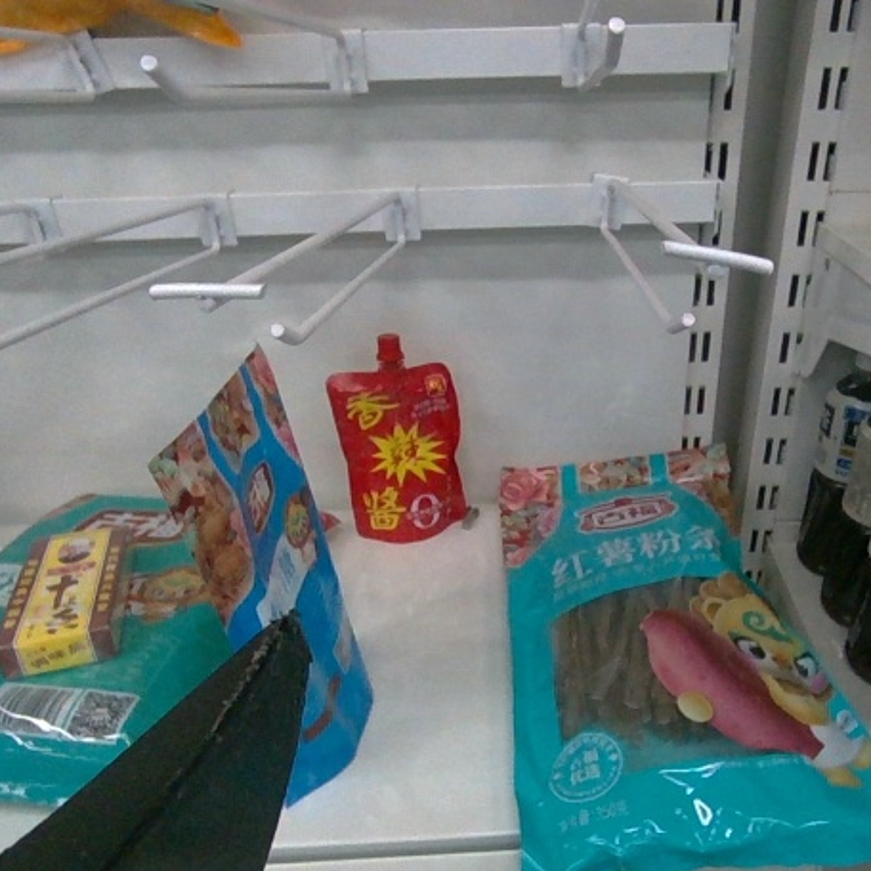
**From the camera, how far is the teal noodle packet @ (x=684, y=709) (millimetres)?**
Close to 424 millimetres.

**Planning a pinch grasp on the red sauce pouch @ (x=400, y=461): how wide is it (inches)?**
Just about 3.8 inches.

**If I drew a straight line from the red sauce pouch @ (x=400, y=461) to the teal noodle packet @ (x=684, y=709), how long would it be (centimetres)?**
About 31.1 centimetres.

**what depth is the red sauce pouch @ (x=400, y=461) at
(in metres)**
0.622 metres from the camera.

